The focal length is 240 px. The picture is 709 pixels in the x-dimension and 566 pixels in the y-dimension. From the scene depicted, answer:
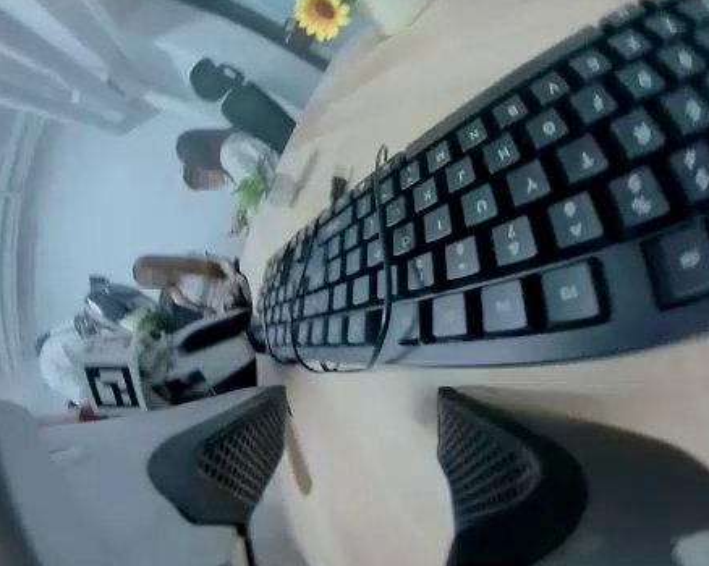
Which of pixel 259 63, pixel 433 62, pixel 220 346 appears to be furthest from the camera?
pixel 259 63

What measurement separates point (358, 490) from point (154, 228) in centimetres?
240.2

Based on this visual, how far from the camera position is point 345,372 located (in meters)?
0.168

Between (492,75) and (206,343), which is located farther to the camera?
(206,343)

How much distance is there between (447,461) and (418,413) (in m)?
0.032

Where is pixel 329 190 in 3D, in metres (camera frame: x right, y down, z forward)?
(-0.031, -0.113, 0.282)

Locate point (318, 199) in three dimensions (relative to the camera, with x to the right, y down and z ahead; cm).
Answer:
(-4.9, -11.0, 30.8)

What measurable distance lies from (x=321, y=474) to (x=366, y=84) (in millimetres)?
453

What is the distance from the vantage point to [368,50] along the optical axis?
0.338 m

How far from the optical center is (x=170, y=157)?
5.318 feet

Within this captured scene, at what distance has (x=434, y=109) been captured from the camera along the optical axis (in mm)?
156

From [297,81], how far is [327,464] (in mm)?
1569

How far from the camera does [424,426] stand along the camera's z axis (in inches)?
4.25

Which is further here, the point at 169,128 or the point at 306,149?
the point at 169,128

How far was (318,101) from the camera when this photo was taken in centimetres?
54.0

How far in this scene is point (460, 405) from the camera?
0.079 metres

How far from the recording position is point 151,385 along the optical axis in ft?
0.642
